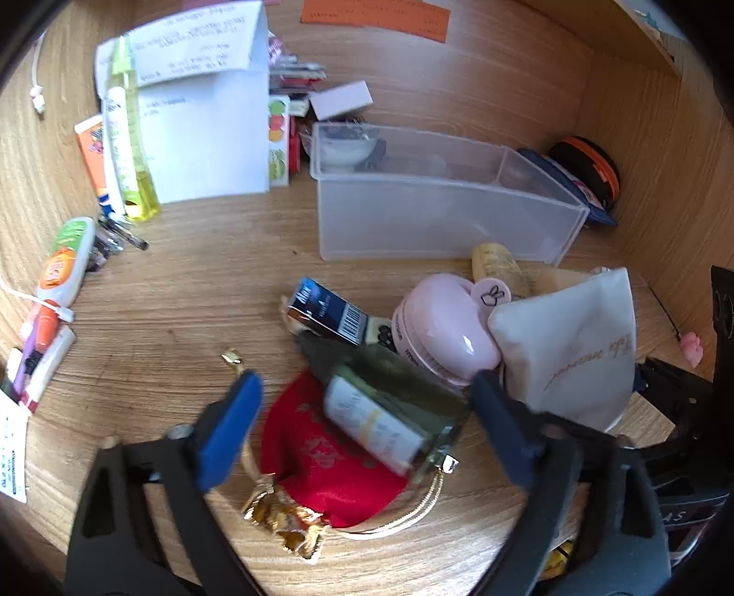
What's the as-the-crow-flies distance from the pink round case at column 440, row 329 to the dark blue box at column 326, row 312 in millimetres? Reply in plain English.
It's about 65mm.
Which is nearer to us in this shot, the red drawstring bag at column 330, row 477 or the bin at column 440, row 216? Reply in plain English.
The red drawstring bag, it seems.
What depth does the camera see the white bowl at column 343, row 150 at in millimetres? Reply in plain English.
Approximately 301mm.
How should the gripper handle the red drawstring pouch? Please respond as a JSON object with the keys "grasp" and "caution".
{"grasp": "Close gently around the fabric body of the pouch", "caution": "Avoid snagging the drawstring cords and move aside any item resting on it first"}
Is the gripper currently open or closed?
It is open.
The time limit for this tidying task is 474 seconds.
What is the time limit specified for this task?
474 seconds.
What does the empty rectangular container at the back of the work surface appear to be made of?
Translucent plastic.
